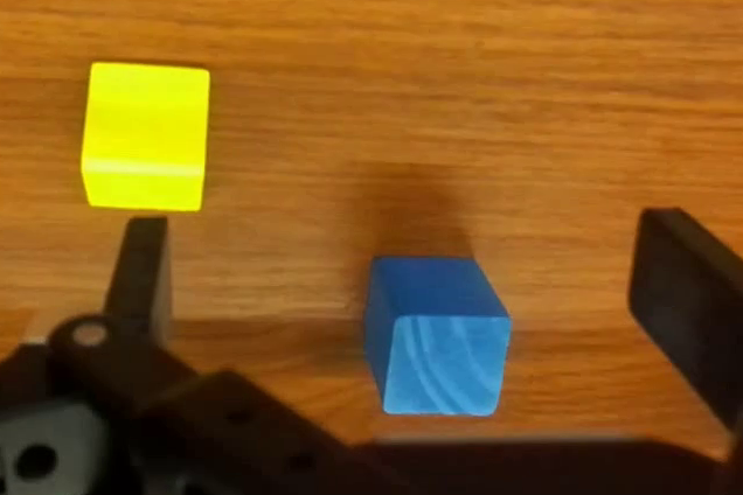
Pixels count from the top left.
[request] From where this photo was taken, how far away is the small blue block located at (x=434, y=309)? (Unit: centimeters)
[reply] Its depth is about 21.2 centimeters.
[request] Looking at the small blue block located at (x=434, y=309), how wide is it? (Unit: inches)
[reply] My estimate is 1.5 inches.
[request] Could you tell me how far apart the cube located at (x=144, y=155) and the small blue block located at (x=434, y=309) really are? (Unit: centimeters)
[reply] Best guess: 8.1 centimeters.
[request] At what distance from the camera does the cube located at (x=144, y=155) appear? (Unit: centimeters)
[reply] Roughly 20.2 centimeters from the viewpoint.
